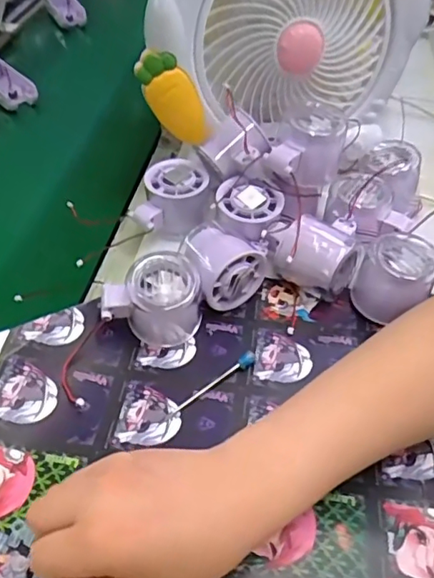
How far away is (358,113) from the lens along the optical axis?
1.828 ft

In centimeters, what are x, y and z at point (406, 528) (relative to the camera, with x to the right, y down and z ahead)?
(11.7, 14.8, 33.9)

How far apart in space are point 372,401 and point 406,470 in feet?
0.242

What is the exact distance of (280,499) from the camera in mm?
297

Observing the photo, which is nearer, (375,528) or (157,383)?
(375,528)

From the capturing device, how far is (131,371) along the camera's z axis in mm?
420

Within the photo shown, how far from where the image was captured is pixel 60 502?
284mm

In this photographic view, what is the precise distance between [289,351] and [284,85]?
263 mm

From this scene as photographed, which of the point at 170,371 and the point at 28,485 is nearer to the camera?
the point at 28,485

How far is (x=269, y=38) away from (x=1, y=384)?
37.1 centimetres

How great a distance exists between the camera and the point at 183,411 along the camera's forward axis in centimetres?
39.9

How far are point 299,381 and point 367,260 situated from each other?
0.372 ft

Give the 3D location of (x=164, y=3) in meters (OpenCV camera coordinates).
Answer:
(-0.045, -0.247, 0.482)

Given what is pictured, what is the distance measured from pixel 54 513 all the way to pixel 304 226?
295 mm

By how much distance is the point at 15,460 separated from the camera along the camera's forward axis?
14.42 inches

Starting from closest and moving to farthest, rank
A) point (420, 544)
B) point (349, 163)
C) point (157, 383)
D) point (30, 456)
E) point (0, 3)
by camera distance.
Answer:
point (420, 544)
point (30, 456)
point (157, 383)
point (349, 163)
point (0, 3)

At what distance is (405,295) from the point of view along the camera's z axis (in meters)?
0.433

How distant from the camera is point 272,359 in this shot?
17.07 inches

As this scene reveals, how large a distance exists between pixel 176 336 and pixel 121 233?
151 mm

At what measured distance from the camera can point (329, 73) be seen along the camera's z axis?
53.0cm

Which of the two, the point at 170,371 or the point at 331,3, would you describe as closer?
the point at 170,371

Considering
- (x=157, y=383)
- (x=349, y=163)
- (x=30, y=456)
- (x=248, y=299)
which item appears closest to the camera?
(x=30, y=456)

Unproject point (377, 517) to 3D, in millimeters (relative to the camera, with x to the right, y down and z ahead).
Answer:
(100, 143, 344)
